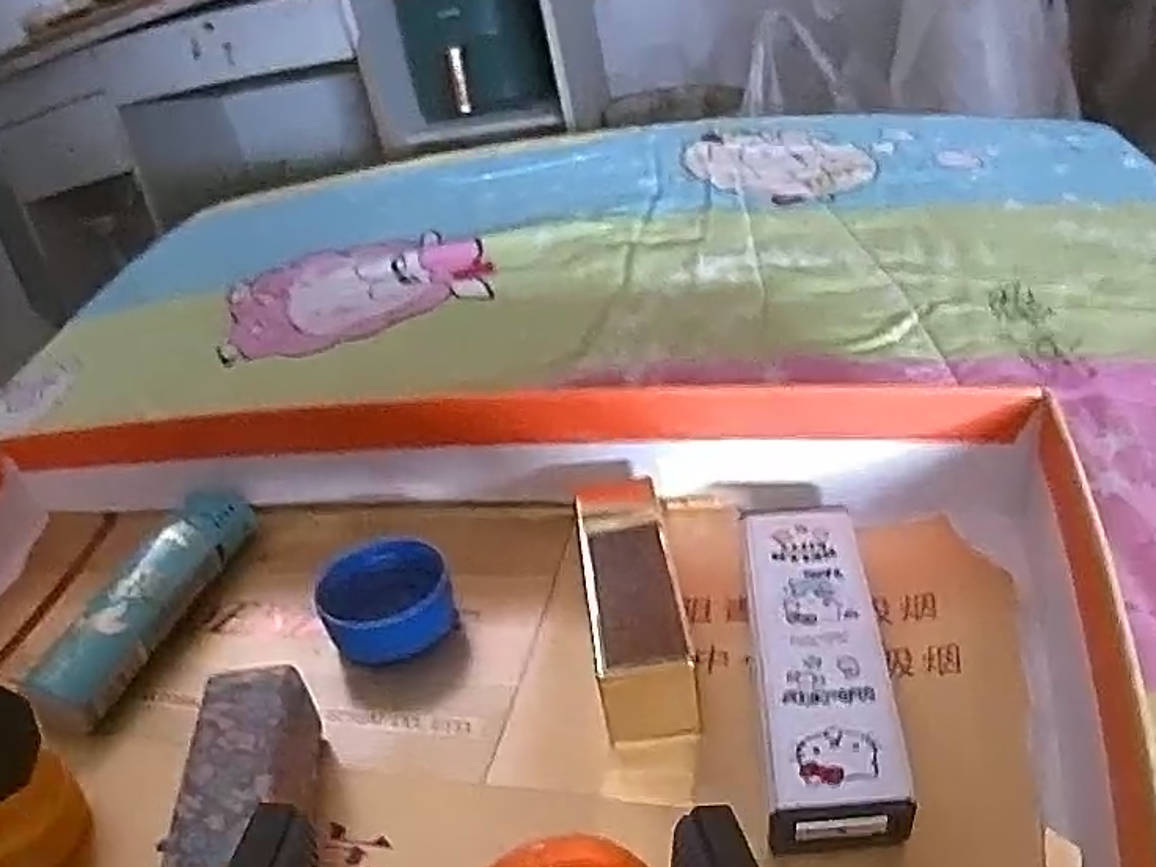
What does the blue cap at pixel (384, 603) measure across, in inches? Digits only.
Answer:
1
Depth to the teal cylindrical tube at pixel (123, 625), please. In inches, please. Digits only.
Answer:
9
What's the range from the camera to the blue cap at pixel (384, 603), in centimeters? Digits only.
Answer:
21
